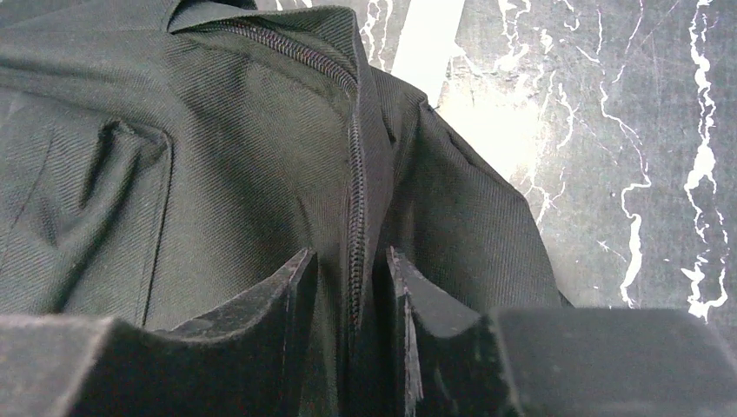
- From where the camera sits, does pixel (x=26, y=57) lie nearer than the zipper located at (x=355, y=173)? (Y/N)
- N
- Straight-line distance, pixel (x=286, y=281) to the zipper located at (x=355, y=173) (cm)?
- 4.8 cm
- is pixel (x=549, y=247) more distant from the lens than pixel (x=623, y=337)
(Y/N)
- Y
- Is it the case that pixel (x=286, y=281) is closer to the camera than pixel (x=304, y=171)? (Y/N)
- Y
- From the camera, how far is pixel (x=154, y=233) (cm)?
- 16.3 cm
- What's the camera depth reading for pixel (x=230, y=148) (cm)?
- 16.6 cm
